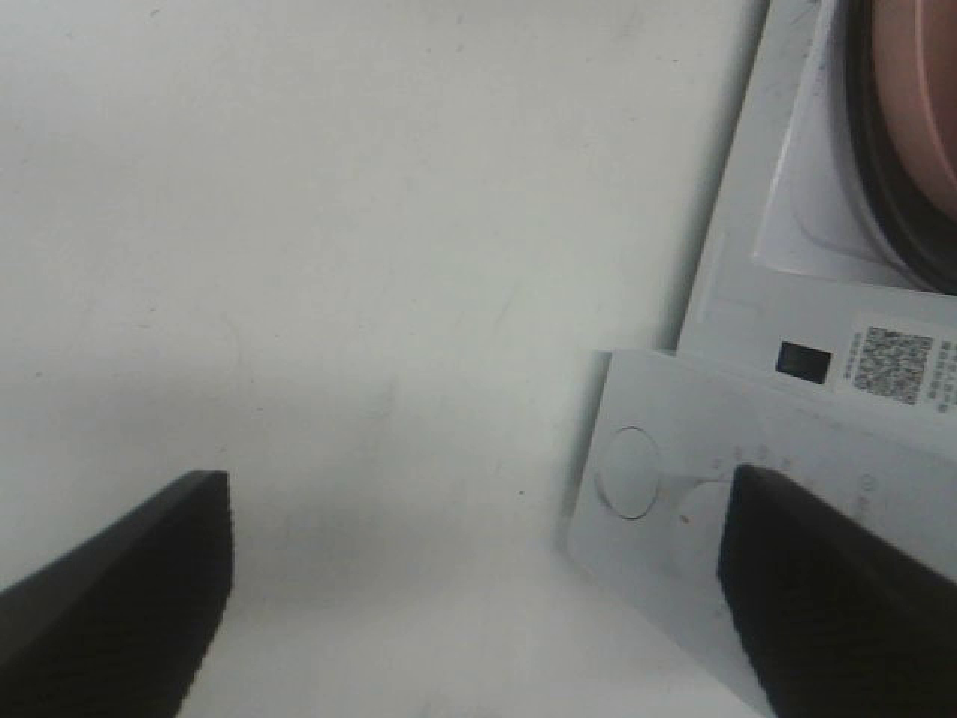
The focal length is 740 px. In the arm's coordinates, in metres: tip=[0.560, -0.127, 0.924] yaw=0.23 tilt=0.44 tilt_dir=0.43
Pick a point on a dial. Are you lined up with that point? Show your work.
Dial: pixel (634, 471)
Going straight down, the gripper lands at: (270, 297)
Gap right in the picture ≈ 0.128 m
Gap up in the picture ≈ -0.071 m
Picture right, in the arm's axes = (cos(yaw), sin(yaw)) = (cos(0.23), sin(0.23)) = (0.974, 0.228)
Picture up, in the arm's axes = (-sin(yaw), cos(yaw)) = (-0.228, 0.974)
Move = gap right × picture right + gap up × picture up = 0.128 × (0.974, 0.228) + (-0.071) × (-0.228, 0.974) = (0.141, -0.040) m
Target = tip + move = (0.560, -0.127) + (0.141, -0.040) = (0.701, -0.167) m
Length of the move = √(0.141² + (-0.040)²) = 0.147 m
Lined up (within 0.02 m)? 0.147 ≥ 0.02, so no
